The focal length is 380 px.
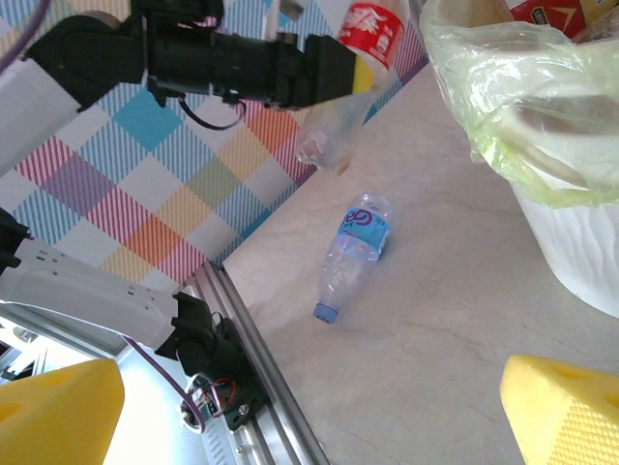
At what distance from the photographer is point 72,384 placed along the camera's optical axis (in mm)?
76

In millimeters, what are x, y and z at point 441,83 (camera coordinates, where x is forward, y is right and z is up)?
(235, 85, 93)

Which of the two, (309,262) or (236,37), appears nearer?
(236,37)

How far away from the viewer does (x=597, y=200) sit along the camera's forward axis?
8.30 inches

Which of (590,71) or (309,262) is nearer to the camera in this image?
(590,71)

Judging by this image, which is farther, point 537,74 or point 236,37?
point 236,37

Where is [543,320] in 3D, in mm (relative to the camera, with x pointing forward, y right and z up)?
(385, 243, -88)

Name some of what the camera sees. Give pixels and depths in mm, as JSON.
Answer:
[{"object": "liner", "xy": [493, 86], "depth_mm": 193}]

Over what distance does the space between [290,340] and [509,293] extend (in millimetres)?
302

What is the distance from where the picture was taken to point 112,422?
0.090 metres

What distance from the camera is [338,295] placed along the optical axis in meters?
0.520

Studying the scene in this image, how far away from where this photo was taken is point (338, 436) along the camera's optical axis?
433mm

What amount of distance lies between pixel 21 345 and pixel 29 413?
128.3 centimetres

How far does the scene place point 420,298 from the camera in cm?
48.3

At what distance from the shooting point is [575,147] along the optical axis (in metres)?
0.185

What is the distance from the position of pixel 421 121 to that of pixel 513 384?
69.3cm

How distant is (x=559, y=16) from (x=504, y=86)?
5.59 inches

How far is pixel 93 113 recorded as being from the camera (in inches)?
25.51
